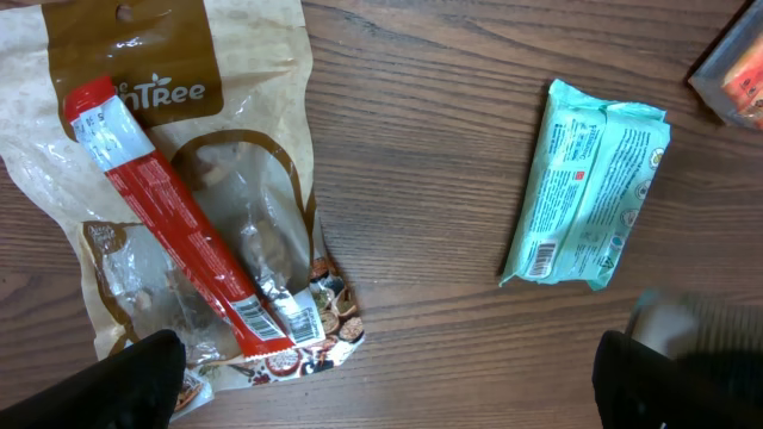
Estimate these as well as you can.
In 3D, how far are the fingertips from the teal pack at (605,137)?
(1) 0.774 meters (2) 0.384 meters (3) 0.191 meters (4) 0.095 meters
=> (3)
